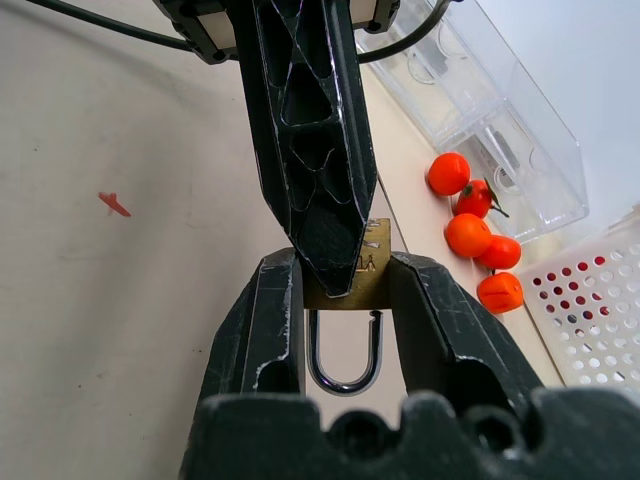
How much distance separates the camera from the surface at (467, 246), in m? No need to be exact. 0.35 m.
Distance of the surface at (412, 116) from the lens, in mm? 420 mm.
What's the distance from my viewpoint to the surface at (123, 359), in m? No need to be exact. 0.15 m.
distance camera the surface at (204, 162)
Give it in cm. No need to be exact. 22 cm.
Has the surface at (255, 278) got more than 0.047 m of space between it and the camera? Yep.
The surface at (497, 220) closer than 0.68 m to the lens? Yep.
